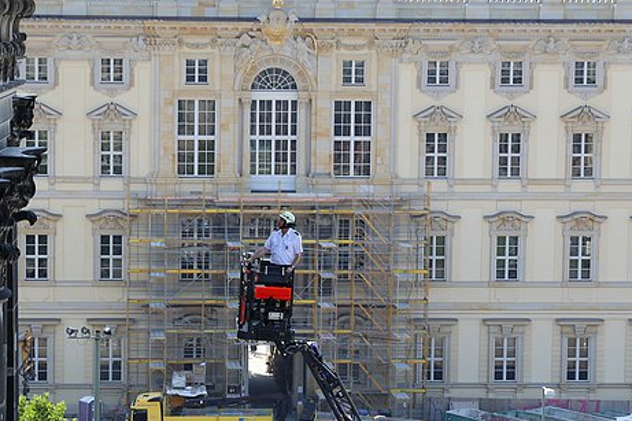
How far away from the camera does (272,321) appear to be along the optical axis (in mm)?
34858

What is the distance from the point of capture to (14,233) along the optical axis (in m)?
22.8

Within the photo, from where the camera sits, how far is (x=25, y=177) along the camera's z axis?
56.2 ft

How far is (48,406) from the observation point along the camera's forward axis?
51.6m
